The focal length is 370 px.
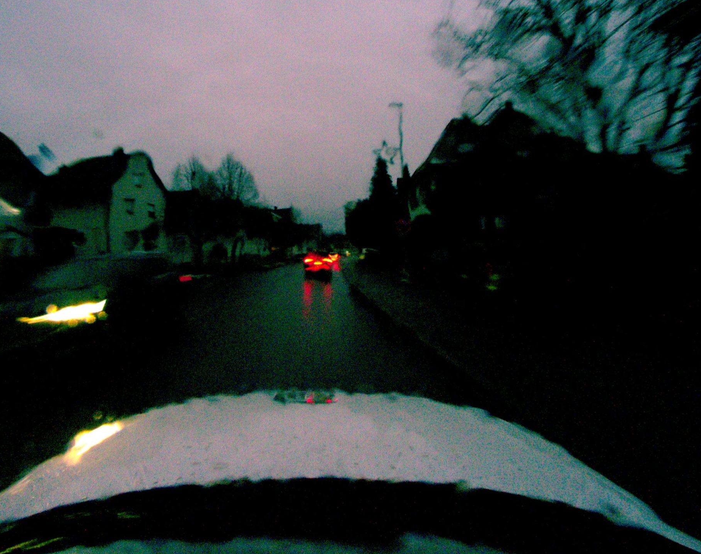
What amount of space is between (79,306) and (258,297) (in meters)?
7.73

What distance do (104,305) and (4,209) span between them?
18.5m

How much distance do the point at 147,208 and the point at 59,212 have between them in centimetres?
688

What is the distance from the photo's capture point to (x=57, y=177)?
28431mm

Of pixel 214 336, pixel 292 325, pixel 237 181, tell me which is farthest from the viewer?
pixel 237 181

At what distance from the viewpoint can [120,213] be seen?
28557mm

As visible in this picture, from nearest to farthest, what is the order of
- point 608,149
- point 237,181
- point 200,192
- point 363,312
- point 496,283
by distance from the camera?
point 496,283, point 363,312, point 608,149, point 200,192, point 237,181

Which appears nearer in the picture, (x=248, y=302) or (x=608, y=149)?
(x=248, y=302)

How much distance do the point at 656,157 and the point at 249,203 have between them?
3123 cm

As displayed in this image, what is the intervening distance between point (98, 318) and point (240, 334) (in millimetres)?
2555

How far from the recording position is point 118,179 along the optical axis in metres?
28.2

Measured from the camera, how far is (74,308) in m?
4.77

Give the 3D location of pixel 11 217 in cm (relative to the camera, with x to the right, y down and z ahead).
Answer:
(-1767, -298, 1707)

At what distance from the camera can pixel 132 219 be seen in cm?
3011

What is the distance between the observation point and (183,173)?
26.9m

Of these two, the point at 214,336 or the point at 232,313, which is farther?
the point at 232,313

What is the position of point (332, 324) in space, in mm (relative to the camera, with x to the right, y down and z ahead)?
(-457, 1004, 8144)

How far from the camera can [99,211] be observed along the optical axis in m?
27.5

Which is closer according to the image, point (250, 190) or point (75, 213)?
point (75, 213)

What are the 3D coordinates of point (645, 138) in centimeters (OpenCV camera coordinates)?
(1153, -547, 1637)

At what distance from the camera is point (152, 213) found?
1312 inches

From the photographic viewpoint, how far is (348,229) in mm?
43322

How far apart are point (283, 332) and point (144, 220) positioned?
30.5 metres
